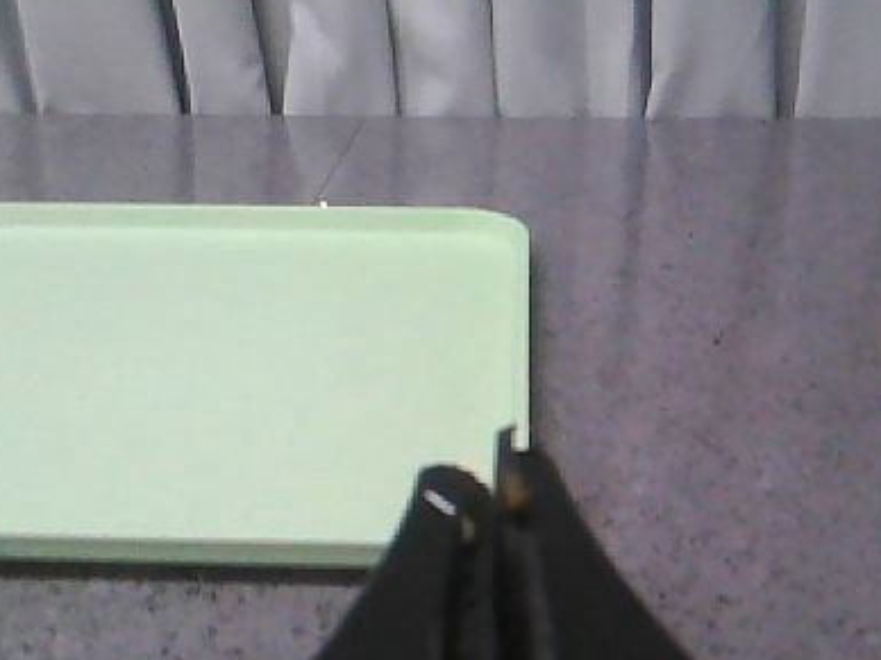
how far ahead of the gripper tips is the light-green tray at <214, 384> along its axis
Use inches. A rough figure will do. 10 in
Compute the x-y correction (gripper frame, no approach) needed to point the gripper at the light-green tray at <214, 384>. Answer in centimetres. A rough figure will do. left 9 cm, down 11 cm
